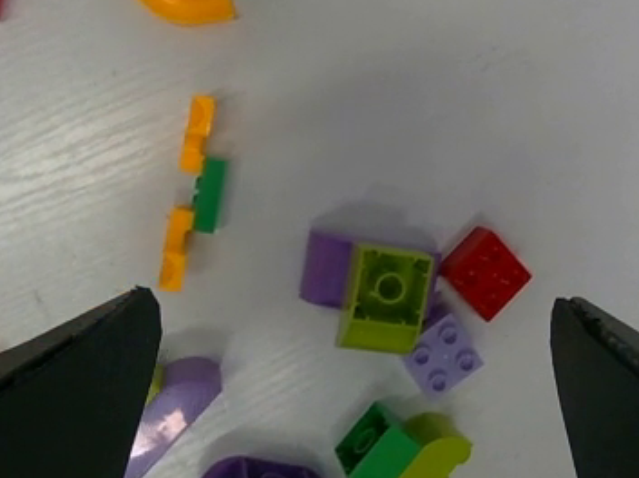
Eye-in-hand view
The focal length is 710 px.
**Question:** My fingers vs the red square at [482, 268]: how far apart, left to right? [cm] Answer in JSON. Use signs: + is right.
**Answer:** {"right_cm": 5.1}

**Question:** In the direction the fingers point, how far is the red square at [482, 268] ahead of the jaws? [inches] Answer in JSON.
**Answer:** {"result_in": 4.5}

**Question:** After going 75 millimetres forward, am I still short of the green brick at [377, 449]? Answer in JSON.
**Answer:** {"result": false}

